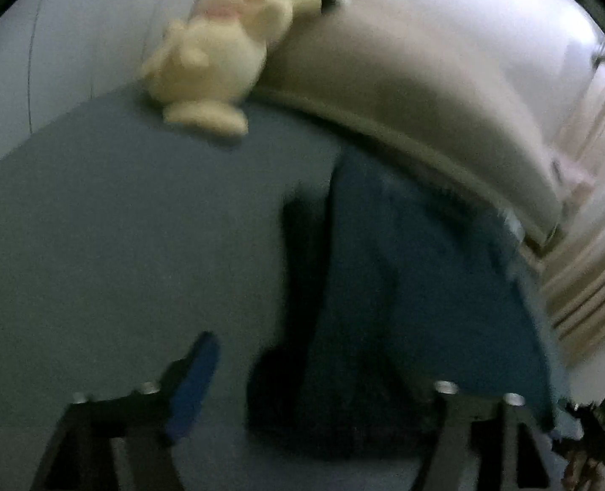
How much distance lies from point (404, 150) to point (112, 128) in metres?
0.562

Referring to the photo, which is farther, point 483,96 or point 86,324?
point 483,96

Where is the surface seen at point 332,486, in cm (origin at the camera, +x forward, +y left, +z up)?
(11.6, -2.2, -16.0)

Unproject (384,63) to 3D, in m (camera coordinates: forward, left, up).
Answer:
(0.400, -0.162, 0.362)

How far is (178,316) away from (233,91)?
0.281 metres

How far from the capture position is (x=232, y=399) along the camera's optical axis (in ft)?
0.455

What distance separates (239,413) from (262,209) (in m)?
0.194

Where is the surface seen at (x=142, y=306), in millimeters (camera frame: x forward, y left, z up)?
(151, 110, -40)

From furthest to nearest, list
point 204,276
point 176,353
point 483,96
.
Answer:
point 483,96
point 204,276
point 176,353

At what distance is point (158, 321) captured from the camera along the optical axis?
150mm

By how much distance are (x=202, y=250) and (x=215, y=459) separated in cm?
15.7

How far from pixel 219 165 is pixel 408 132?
1.317ft

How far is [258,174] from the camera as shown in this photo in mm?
305

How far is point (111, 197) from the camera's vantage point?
0.192m

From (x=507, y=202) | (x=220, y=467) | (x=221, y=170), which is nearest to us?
(x=220, y=467)

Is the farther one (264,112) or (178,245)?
(264,112)

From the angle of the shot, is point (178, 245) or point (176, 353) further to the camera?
point (178, 245)

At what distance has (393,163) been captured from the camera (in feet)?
1.888

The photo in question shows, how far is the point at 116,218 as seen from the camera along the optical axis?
0.596 ft

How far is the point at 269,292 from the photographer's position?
205 millimetres

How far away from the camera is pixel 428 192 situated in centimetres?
57.3

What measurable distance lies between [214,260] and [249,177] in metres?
0.129

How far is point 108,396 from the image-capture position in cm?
10.2
